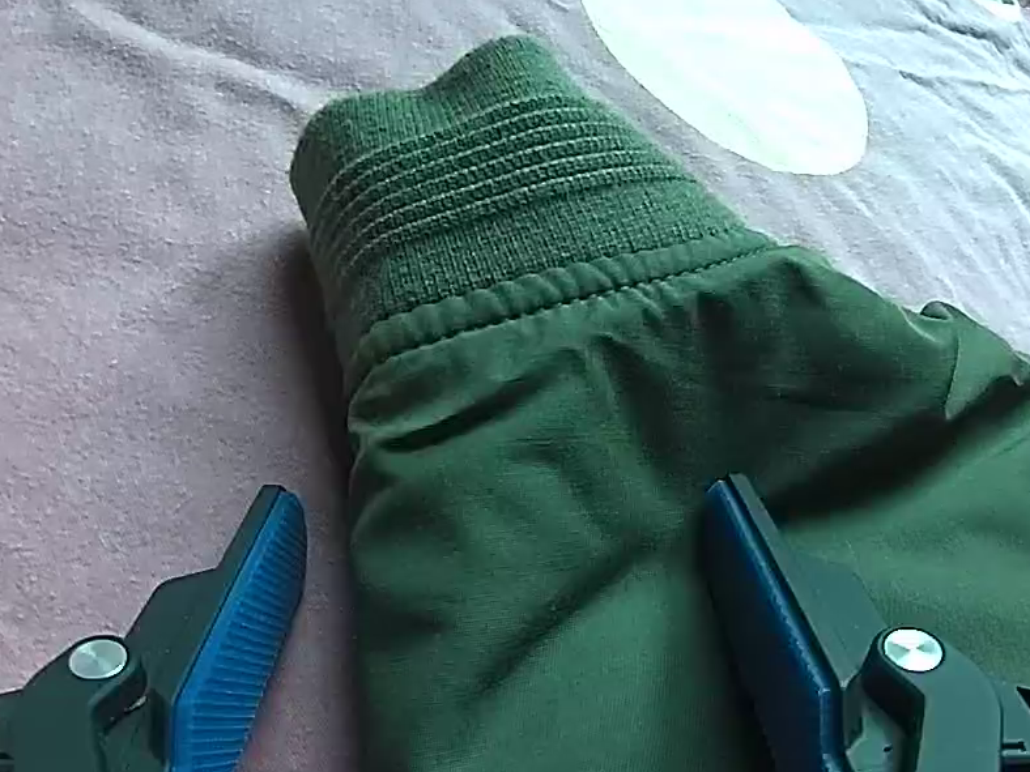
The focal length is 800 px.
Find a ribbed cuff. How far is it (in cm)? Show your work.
Pixel: (477, 179)
Opposite edges: (309, 236), (639, 134)
Size in the image = sqrt((639 - 309)**2 + (236 - 134)**2) = 345 px
Physical size ~ 5.9 cm
Depth = focal length * physical size / size in the image = 800 * 5.9 / 345 = 13.7 cm
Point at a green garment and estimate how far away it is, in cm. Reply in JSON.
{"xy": [564, 337], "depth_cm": 11.9}
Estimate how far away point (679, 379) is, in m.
0.12
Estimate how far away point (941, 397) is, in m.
0.14
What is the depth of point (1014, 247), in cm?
26.7
